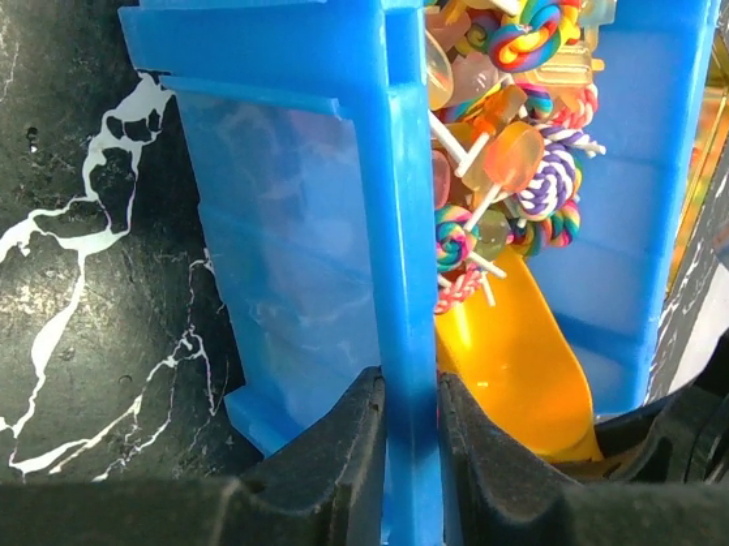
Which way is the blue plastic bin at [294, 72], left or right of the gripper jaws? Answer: left
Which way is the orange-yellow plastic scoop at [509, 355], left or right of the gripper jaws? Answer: right
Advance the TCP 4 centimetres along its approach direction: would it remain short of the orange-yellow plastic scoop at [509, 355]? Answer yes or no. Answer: yes
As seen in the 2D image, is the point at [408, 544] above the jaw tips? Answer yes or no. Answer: no
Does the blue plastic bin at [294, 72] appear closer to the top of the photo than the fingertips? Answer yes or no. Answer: yes
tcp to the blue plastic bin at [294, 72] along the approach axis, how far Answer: 3.0 centimetres
